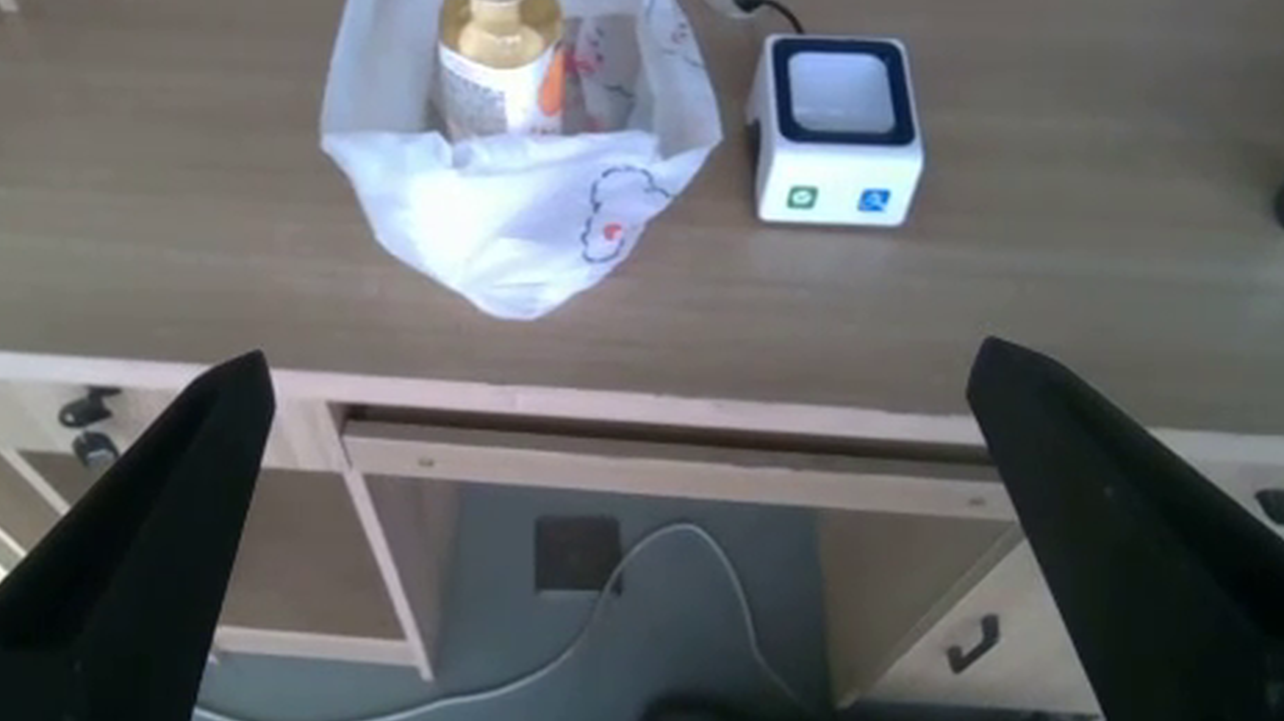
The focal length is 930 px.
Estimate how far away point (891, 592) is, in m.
0.958
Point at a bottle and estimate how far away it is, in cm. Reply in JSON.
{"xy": [497, 9], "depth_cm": 48.6}
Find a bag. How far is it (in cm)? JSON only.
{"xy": [511, 214], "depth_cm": 50.3}
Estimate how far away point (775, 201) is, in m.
0.590
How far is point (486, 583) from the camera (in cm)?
122.5
